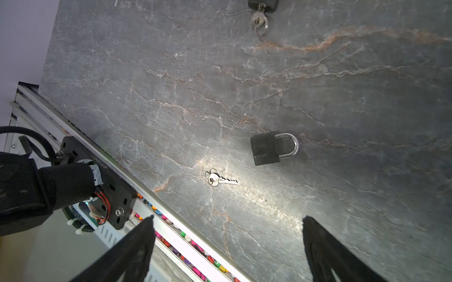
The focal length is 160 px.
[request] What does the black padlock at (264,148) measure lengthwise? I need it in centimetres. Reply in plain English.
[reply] Roughly 5.2 cm at its longest.
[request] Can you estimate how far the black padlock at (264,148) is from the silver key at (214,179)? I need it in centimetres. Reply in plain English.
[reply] About 8.0 cm apart.
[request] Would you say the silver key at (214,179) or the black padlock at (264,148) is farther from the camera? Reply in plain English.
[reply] The silver key is more distant.
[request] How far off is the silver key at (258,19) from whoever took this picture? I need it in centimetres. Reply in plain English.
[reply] Close to 19.2 cm.
